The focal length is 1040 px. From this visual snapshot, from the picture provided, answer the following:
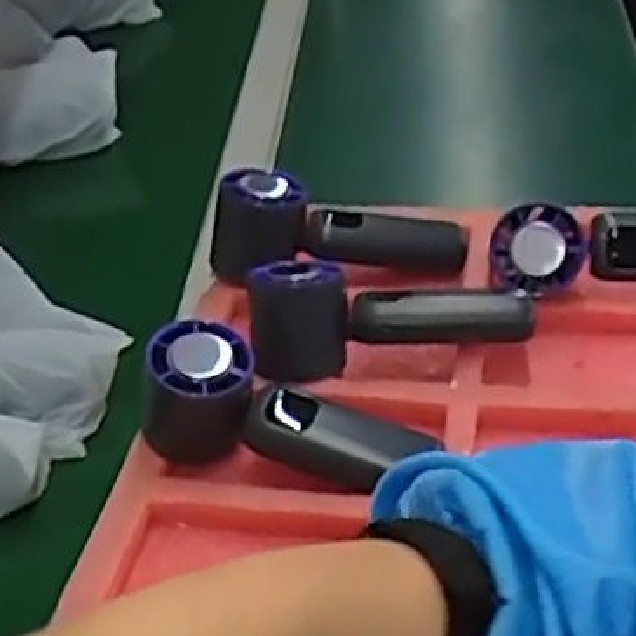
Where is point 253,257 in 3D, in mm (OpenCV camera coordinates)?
(-39, -37, 634)

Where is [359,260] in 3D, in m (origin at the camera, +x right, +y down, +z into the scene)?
(0.025, -0.035, 0.632)

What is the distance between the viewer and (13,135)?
2.664 ft

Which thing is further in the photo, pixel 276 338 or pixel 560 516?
pixel 276 338

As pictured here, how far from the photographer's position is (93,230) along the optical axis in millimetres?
879

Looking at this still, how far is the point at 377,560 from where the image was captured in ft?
1.092

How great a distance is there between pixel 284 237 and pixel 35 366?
16.3 cm

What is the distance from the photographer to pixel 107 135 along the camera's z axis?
844 mm

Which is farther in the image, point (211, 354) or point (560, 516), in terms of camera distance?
point (211, 354)

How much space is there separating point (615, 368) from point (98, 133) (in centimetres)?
46.5

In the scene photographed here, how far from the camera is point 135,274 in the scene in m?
0.893

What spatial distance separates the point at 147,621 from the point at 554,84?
69.2 cm

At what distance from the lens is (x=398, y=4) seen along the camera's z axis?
1.137 meters

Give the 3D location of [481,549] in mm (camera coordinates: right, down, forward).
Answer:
(53, 75, 335)

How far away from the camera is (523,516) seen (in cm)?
34.9

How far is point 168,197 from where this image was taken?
0.940 m

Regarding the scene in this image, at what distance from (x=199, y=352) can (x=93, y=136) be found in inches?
15.05

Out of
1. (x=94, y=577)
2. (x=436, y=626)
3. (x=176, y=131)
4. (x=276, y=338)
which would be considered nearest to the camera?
(x=436, y=626)

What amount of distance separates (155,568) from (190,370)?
9.7 cm

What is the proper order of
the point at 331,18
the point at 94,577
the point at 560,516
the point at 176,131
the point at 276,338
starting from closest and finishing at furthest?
the point at 560,516
the point at 94,577
the point at 276,338
the point at 176,131
the point at 331,18

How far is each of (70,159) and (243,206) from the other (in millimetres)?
285

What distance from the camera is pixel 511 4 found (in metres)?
1.034

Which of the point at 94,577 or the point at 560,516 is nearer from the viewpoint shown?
the point at 560,516
